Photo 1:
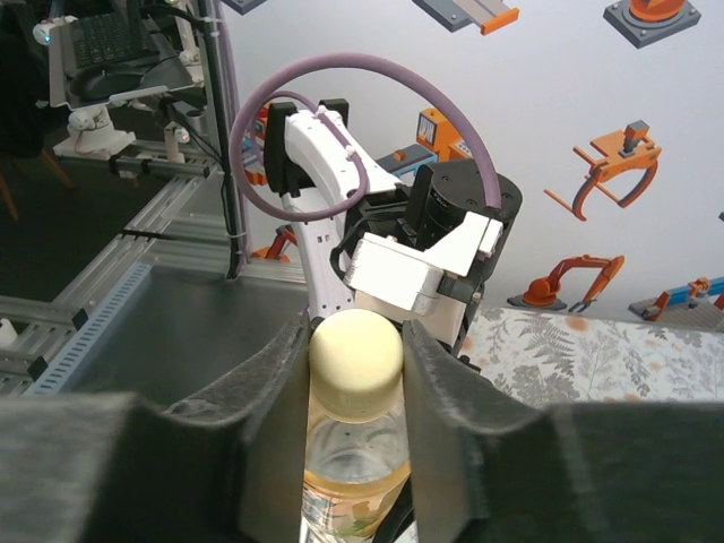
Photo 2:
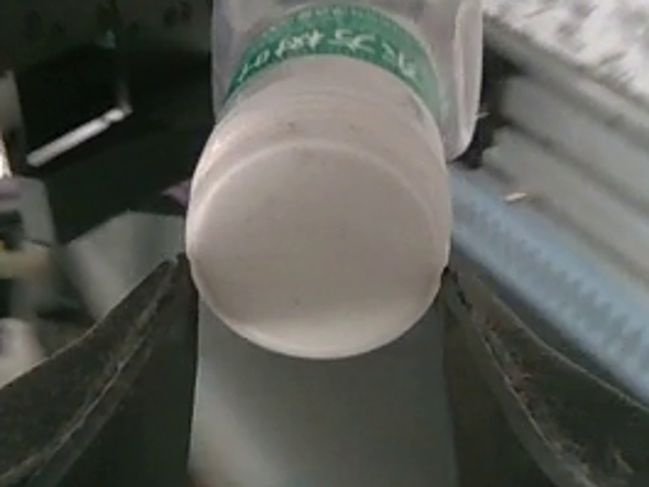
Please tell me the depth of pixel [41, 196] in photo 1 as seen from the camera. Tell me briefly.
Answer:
Depth: 257.9 centimeters.
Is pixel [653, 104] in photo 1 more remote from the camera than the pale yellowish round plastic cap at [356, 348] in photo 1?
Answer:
Yep
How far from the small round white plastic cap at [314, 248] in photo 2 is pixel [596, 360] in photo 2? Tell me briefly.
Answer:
It comes to 39.3 centimeters.
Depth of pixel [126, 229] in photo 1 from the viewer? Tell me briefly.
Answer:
100.5 centimeters from the camera.
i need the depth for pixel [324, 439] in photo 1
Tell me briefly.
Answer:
Roughly 14.1 centimeters from the viewpoint.
